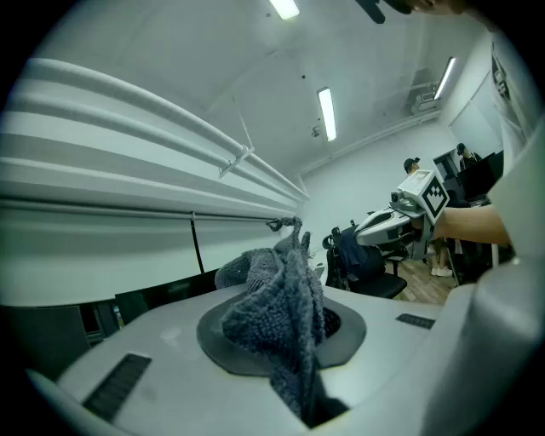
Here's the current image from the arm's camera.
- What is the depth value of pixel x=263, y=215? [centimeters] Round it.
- Somewhere near 210 centimeters.
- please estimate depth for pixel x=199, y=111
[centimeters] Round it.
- That's 116 centimeters.
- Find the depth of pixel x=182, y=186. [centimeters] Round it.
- It's roughly 97 centimeters from the lens.
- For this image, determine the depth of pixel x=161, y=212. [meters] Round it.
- About 0.85 meters from the camera.
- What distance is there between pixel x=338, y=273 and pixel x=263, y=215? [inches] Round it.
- Looks like 54 inches.
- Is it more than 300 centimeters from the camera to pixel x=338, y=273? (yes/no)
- No.
